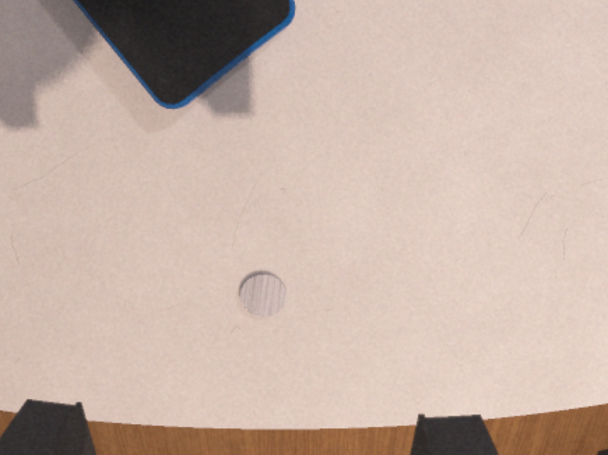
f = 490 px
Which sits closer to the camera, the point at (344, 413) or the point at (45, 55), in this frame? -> the point at (45, 55)
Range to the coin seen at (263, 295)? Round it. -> 21 centimetres
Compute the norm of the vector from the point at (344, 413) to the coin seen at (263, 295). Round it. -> 8 centimetres
